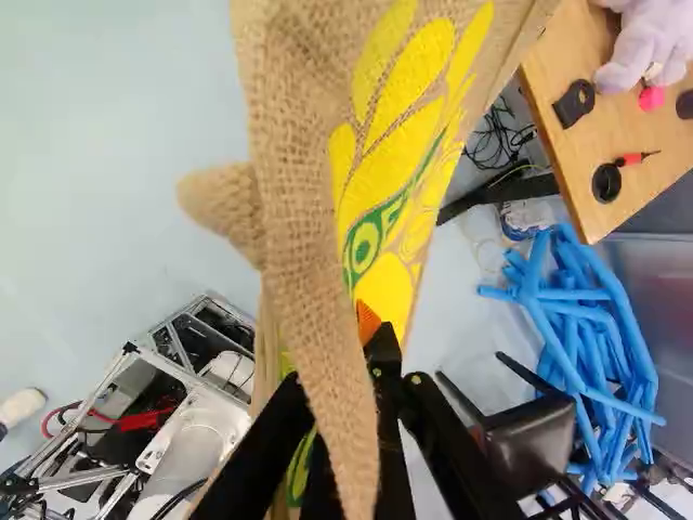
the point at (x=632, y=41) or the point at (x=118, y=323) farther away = The point at (x=118, y=323)
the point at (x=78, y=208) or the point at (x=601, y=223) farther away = The point at (x=78, y=208)
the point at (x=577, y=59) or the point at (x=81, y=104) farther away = The point at (x=81, y=104)
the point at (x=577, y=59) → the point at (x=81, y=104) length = 60 in
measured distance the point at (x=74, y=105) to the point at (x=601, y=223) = 67 in
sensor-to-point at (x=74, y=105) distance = 35 in
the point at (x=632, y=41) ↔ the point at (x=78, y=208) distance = 64 in
